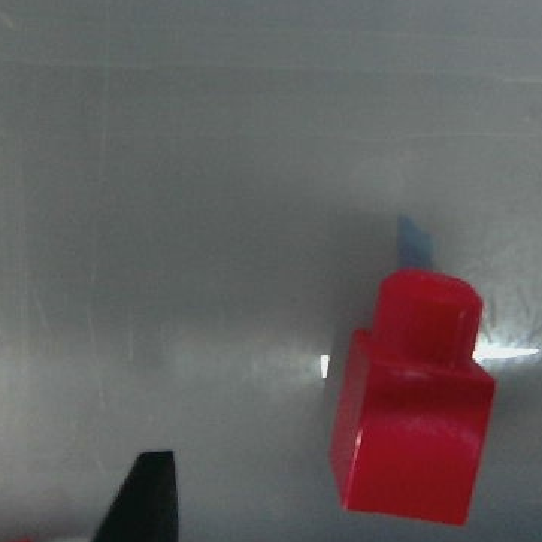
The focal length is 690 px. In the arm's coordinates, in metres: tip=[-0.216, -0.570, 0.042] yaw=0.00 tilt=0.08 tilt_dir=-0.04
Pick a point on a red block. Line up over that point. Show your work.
Red block: pixel (411, 411)
Spot straight below the gripper: (378, 449)
Gap right in the image ~ 0.008 m
Gap up in the image ~ 0.009 m
Image right, in the arm's axes = (cos(yaw), sin(yaw)) = (cos(0.00), sin(0.00)) = (1.000, 0.000)
Image up, in the arm's axes = (-sin(yaw), cos(yaw)) = (0.000, 1.000)
Move = gap right * image right + gap up * image up = 0.008 * (1.000, 0.000) + 0.009 * (0.000, 1.000) = (0.008, 0.009) m
New position = tip + move = (-0.216, -0.570) + (0.008, 0.009) = (-0.208, -0.561) m
Distance to move = sqrt(0.008**2 + 0.009**2) = 0.012 m
Lined up before moving (within 0.02 m)? 0.012 < 0.02, so yes
